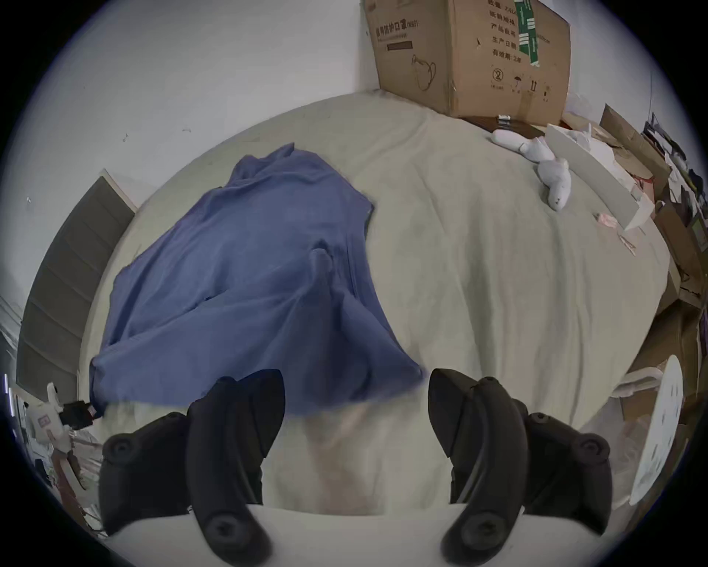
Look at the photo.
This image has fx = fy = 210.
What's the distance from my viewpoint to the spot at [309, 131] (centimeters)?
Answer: Somewhere near 43.4 cm.
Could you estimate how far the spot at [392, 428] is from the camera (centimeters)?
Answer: Estimated at 12.4 cm.
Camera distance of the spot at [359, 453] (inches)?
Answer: Around 4.7 in.
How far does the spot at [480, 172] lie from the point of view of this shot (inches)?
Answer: Roughly 9.6 in.
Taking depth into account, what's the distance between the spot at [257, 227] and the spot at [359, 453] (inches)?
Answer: Somewhere around 10.4 in.
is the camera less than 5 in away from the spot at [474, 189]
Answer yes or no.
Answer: no
